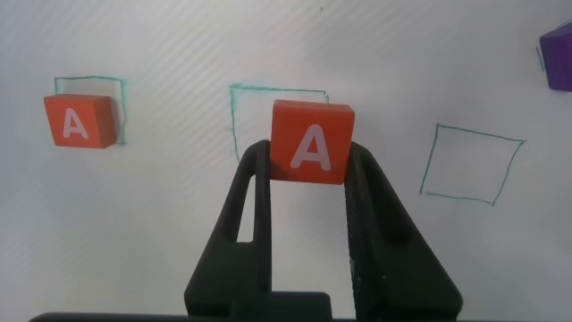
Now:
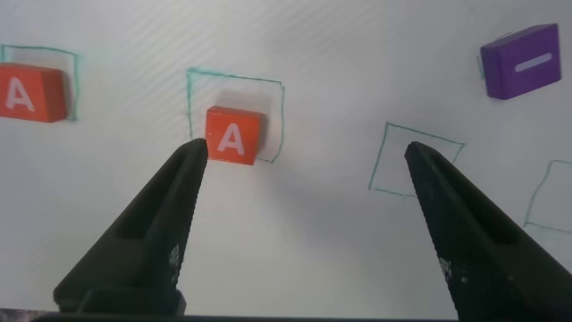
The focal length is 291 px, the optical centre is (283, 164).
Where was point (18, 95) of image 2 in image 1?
[73, 124]
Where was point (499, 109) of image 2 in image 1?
[560, 102]
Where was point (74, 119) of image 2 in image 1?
[123, 143]
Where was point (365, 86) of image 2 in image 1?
[413, 88]
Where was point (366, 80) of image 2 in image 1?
[414, 83]
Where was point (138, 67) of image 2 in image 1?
[181, 88]
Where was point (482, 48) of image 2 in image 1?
[541, 38]
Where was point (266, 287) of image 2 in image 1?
hidden
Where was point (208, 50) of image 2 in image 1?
[250, 65]
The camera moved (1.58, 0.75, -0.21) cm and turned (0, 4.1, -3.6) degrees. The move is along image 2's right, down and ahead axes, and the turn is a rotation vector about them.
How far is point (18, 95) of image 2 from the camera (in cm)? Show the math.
Same point in image 1: (73, 124)
Lens distortion: small
Corrected for the turn = (73, 124) rotated by (0, -4.1, 3.6) degrees = (43, 107)
Disparity in x = 43 - 18 = 25 px
Pixels from centre = 43 - 283 = -240 px
Depth = (focal length * move right - pixels from centre * move ahead) / disparity = (291 * 1.58 - (-240) * (-0.21)) / 25 = (459.78 - 50.4) / 25 = 409.38 / 25 = 16.4 cm
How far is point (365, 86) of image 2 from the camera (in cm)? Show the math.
Same point in image 1: (413, 88)
Lens distortion: small
Corrected for the turn = (413, 88) rotated by (0, -4.1, 3.6) degrees = (393, 98)
Disparity in x = 393 - 365 = 28 px
Pixels from centre = 393 - 283 = 110 px
Depth = (focal length * move right - pixels from centre * move ahead) / disparity = (291 * 1.58 - 110 * (-0.21)) / 28 = (459.78 - (-23.1)) / 28 = 482.88 / 28 = 17.2 cm
